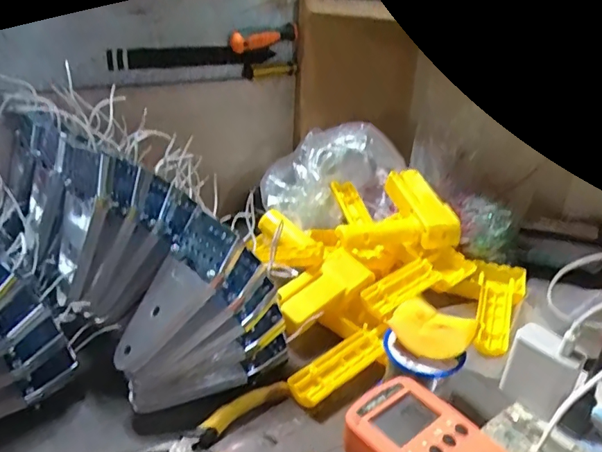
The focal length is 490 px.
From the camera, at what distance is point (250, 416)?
40.8cm

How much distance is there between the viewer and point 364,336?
48.4 cm

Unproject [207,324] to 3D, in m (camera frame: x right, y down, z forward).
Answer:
(-0.074, 0.077, 0.389)

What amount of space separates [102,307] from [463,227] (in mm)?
411

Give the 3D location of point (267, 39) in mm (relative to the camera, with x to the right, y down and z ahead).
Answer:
(-44, -246, 652)

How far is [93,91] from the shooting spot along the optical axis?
586 mm

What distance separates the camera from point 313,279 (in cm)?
50.8

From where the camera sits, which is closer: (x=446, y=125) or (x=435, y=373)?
(x=435, y=373)

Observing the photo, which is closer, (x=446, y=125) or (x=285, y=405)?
(x=285, y=405)

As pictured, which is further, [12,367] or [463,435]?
[12,367]

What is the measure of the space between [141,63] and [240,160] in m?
0.200

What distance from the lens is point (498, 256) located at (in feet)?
1.969

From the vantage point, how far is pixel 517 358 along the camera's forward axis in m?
0.386

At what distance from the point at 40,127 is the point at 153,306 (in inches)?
8.14

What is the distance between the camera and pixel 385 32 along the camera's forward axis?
77.2cm

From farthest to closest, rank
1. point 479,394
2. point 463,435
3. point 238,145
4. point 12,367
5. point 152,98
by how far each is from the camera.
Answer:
point 238,145 → point 152,98 → point 479,394 → point 12,367 → point 463,435

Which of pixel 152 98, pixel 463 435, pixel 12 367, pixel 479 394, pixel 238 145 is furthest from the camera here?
pixel 238 145

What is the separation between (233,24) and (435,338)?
45.6 centimetres

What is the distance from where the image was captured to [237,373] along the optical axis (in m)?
0.422

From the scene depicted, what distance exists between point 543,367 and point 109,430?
33.5 cm

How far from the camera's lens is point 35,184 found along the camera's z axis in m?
0.475

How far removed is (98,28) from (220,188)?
342mm

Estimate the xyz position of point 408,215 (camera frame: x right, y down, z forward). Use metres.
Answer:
(0.127, -0.013, 0.587)
